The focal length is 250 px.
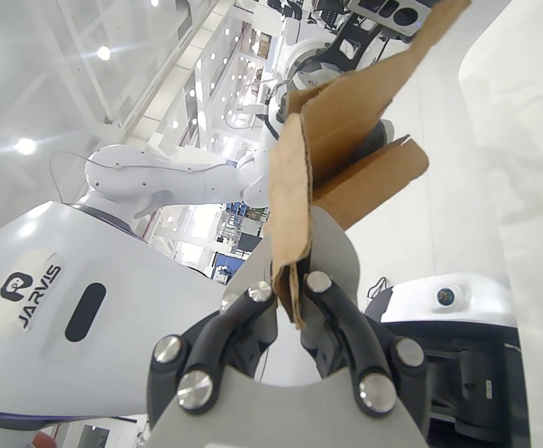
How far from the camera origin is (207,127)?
6187 millimetres

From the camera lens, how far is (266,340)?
0.090m

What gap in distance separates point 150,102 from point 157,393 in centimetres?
613.1

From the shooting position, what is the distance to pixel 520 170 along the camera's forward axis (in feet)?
0.887

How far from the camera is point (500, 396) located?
1.679ft

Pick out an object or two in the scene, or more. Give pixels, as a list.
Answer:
- carton (348,116)

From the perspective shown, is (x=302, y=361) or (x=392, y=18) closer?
(x=392, y=18)

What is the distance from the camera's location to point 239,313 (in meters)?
0.080

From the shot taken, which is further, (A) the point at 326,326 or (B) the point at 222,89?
(B) the point at 222,89

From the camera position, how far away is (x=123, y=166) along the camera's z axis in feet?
1.460

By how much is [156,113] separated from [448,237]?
554.4 centimetres

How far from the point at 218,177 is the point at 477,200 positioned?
1.209 metres

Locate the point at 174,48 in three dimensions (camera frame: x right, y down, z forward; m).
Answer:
(-2.090, -3.847, 5.383)

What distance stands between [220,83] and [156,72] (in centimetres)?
149.4

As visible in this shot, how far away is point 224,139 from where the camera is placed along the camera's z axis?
6.306 meters

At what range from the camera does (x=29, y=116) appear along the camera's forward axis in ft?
10.971

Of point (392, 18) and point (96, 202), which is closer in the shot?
point (392, 18)

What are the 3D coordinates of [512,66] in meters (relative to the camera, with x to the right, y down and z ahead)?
(0.343, -0.225, 0.311)
